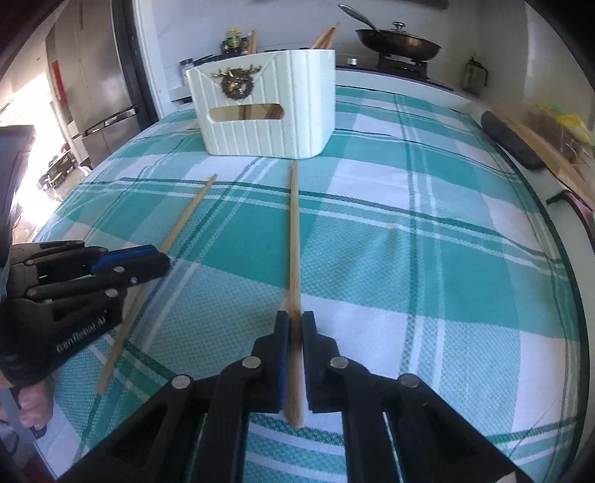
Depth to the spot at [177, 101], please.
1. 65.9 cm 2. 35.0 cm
1. 65.9 cm
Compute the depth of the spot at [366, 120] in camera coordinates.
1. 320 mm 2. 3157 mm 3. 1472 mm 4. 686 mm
1. 320 mm
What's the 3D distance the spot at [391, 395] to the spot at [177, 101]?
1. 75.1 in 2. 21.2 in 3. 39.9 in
3. 39.9 in
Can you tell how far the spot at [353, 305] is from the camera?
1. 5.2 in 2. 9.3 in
1. 5.2 in
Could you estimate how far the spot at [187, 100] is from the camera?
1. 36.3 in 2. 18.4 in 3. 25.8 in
3. 25.8 in
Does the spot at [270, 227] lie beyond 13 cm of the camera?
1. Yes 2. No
1. Yes
